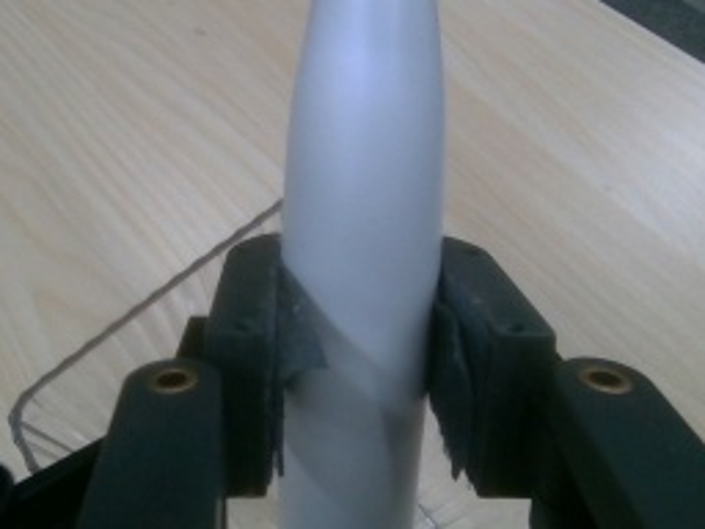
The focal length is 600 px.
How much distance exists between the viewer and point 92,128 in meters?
0.298

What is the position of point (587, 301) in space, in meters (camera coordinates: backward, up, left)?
(-0.272, -0.016, -0.101)

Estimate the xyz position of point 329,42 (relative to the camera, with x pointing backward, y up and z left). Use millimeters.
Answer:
(-80, 30, 3)

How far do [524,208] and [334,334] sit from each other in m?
0.226

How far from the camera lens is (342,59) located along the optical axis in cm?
7.9

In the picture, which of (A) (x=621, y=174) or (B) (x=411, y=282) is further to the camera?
(A) (x=621, y=174)

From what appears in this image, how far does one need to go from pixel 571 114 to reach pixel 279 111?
0.506 ft

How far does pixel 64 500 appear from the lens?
2.49 inches

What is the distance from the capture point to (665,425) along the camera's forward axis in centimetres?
6.5

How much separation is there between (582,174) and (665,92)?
8.1cm

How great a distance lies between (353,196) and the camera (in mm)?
82

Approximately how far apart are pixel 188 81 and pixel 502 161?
172 mm

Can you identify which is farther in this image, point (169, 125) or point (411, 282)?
point (169, 125)

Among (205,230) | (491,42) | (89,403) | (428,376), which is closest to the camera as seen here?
(428,376)

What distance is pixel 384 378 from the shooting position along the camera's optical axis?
8.9cm

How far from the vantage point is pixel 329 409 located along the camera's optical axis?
89 mm

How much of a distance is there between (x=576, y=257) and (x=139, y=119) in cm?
22.6

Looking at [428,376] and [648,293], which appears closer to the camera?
[428,376]

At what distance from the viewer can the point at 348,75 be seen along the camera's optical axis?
0.079m

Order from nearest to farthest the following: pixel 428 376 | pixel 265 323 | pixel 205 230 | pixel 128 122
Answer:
pixel 265 323, pixel 428 376, pixel 205 230, pixel 128 122

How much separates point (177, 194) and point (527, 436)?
0.777ft

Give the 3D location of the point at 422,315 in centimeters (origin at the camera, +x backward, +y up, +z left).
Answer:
(-9.0, -0.7, -1.0)

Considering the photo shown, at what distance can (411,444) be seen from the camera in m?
0.096
